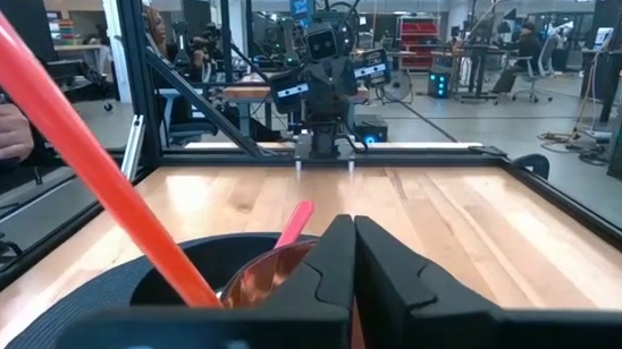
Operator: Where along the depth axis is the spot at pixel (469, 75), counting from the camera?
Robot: 469.8 cm
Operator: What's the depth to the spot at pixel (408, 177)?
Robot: 70.5 cm
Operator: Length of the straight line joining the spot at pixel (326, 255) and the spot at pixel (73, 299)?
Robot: 40.0 cm
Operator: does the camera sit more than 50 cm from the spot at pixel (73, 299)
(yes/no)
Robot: no
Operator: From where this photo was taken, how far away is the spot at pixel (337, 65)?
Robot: 56.9 cm
